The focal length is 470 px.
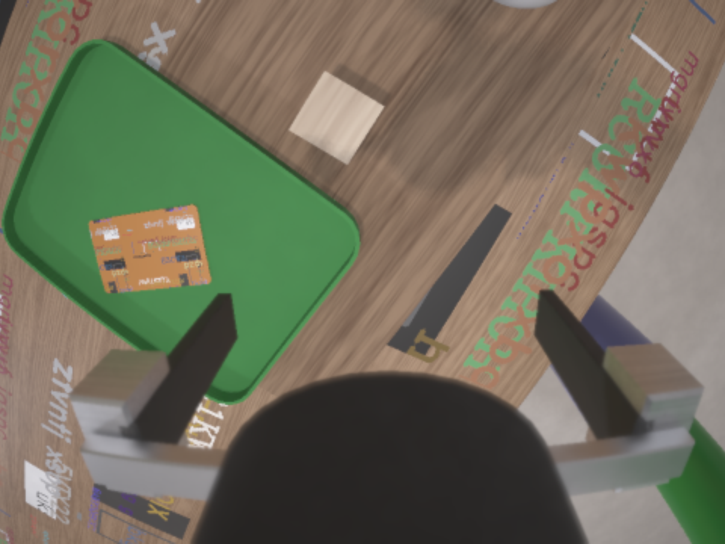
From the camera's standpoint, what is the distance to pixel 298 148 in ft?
0.911

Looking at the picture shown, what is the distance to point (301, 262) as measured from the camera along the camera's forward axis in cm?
29.9

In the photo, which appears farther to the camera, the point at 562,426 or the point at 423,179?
the point at 562,426

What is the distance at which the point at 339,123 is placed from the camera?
0.779ft

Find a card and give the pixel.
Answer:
[150, 250]

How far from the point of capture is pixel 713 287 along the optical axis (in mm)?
1022

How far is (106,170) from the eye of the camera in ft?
0.910

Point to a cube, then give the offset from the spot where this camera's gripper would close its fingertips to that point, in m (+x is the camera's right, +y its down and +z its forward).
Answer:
(336, 117), offset (-0.022, -0.095, 0.088)

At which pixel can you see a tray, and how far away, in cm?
(168, 160), 27.6 cm

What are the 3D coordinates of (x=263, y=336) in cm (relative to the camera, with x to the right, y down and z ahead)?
(-6.8, 4.4, 31.7)

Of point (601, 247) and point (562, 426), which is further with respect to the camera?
point (562, 426)

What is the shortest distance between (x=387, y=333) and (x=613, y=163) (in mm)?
194

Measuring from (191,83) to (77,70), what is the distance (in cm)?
8.6

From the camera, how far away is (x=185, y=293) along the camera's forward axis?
30.7 cm

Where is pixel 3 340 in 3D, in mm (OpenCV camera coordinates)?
(-318, 60, 328)

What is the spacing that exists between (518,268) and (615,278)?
2.849ft

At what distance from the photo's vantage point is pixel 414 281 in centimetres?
30.7

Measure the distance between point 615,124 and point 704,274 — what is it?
1046mm

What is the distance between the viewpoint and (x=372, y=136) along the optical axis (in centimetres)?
27.5
